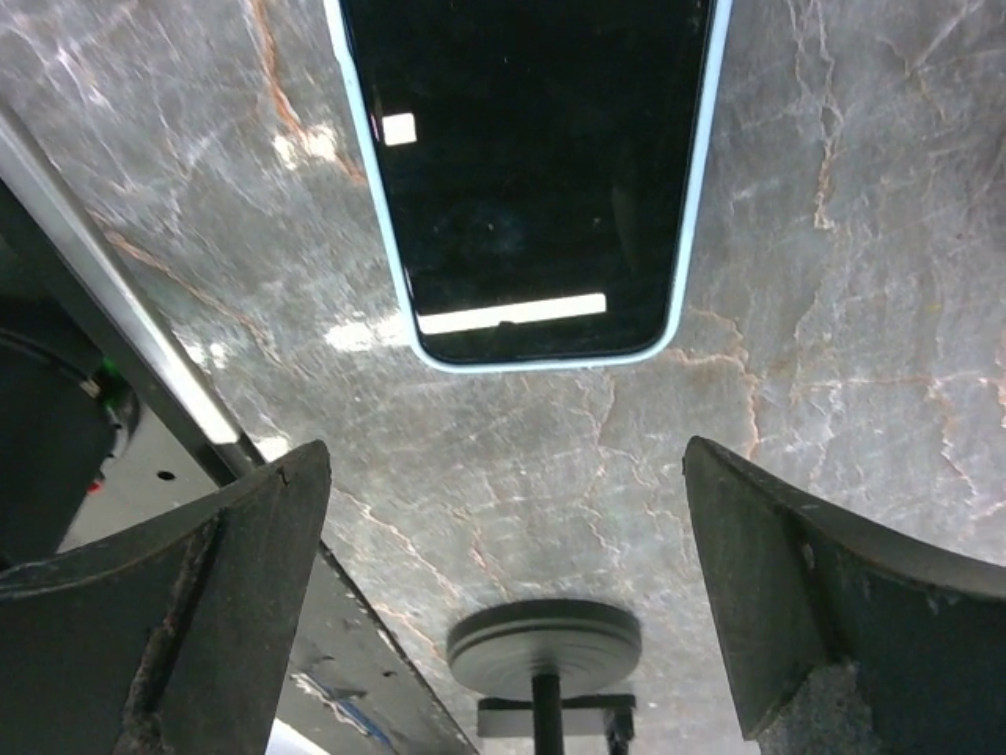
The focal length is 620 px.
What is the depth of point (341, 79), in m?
0.13
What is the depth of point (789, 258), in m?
0.17
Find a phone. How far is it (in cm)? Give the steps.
Position in the image: (532, 134)
Endpoints: (371, 185), (700, 185)
Size in pixels = 700 - 371 = 329 px
Real size ≈ 7.5 cm
Depth = focal length * real size / size in pixels = 620 * 7.5 / 329 = 14.1 cm
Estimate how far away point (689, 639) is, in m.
0.37
